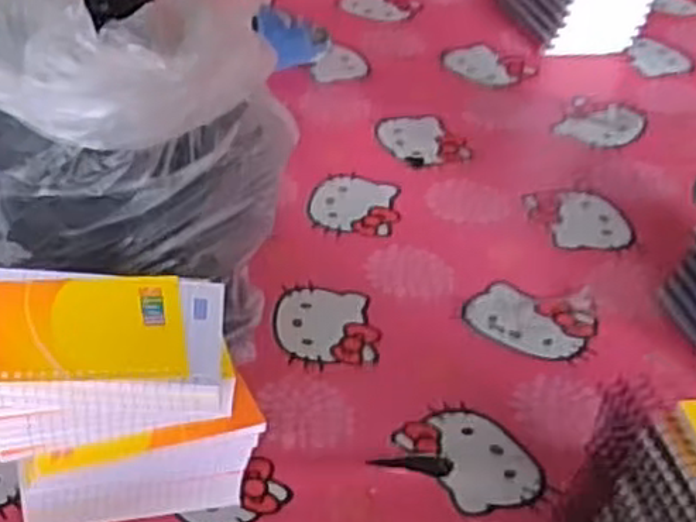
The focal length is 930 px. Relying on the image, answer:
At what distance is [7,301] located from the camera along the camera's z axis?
0.49m

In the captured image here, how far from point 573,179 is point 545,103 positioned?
13.3 cm

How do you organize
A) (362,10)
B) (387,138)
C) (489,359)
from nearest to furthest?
(489,359) < (387,138) < (362,10)

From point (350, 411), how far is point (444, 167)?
325 mm

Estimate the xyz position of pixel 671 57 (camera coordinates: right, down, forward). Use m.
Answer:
(0.306, -0.201, 1.102)

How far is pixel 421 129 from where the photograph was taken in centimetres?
94.3

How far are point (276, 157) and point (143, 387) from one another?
0.33 meters

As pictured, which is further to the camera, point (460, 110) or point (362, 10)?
point (362, 10)

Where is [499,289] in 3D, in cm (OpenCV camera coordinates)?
(10.6, 2.5, 77.1)

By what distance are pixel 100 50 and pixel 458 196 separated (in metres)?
0.40

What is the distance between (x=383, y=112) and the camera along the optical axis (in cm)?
96.3

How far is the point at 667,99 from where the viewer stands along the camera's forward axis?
40.99 inches

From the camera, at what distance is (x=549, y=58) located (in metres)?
1.08

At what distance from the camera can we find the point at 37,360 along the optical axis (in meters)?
0.46

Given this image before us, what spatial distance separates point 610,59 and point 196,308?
27.89 inches

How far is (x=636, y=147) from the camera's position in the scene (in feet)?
3.16

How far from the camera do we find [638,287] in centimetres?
80.1

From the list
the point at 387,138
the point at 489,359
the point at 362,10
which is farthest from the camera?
the point at 362,10

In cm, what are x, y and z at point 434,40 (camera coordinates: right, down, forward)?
(7.8, -23.4, 109.2)

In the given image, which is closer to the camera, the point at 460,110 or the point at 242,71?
the point at 242,71

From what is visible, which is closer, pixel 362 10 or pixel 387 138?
pixel 387 138

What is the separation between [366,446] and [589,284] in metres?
0.26

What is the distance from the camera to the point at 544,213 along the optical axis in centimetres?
86.2
